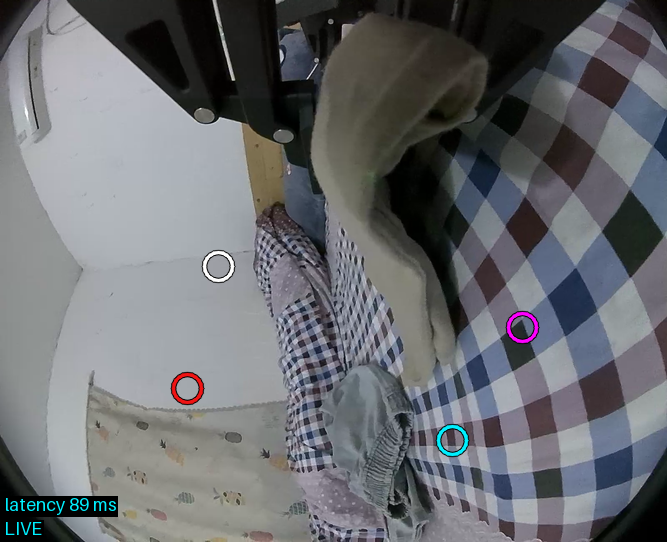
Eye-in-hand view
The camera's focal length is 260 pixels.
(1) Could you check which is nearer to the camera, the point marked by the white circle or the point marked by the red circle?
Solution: the point marked by the red circle
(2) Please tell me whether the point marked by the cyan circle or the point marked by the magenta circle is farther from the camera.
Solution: the point marked by the cyan circle
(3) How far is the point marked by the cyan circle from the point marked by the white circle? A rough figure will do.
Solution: approx. 1.78 m
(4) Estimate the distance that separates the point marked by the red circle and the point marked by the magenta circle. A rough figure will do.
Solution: approx. 1.51 m
